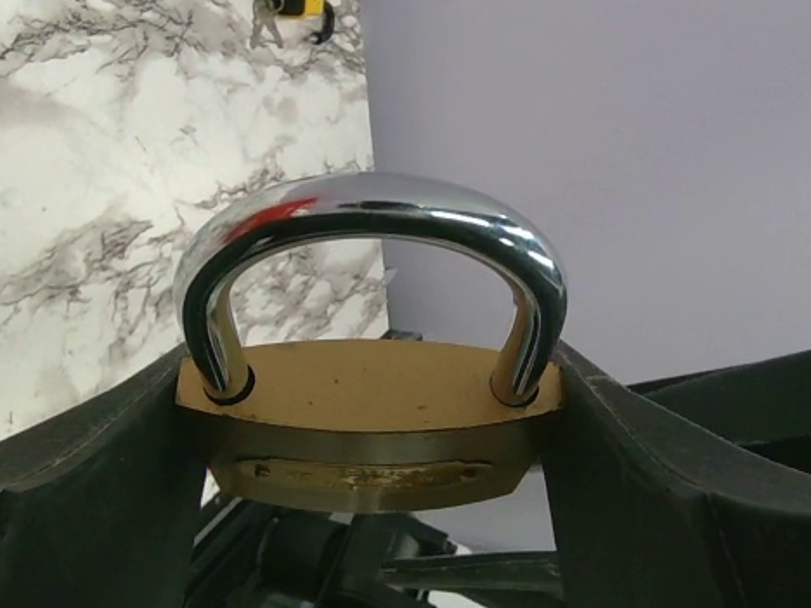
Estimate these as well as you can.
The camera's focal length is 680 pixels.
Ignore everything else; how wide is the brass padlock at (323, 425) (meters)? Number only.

0.054

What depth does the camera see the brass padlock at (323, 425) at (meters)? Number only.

0.107

